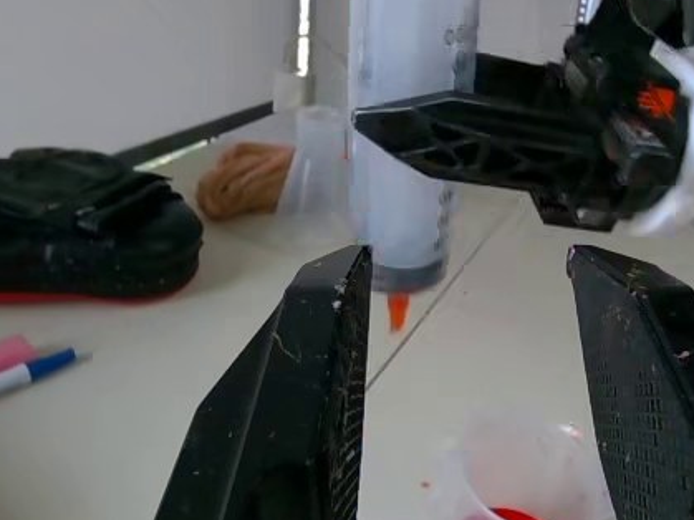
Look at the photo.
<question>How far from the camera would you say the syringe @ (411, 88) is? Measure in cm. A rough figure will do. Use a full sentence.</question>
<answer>The range from the camera to the syringe @ (411, 88) is 20cm.</answer>
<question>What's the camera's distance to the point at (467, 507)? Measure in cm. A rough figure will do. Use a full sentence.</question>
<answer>The range from the camera to the point at (467, 507) is 30cm.</answer>
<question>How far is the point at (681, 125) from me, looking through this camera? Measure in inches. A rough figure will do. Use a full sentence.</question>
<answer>Relative to the camera, the point at (681, 125) sits at a depth of 8in.</answer>
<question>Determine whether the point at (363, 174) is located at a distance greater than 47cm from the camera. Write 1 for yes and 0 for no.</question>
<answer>0</answer>
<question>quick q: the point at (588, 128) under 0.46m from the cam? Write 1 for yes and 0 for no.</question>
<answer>1</answer>
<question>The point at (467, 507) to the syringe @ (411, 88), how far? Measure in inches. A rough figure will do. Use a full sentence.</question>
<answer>A straight line from the point at (467, 507) to the syringe @ (411, 88) would be 8in long.</answer>
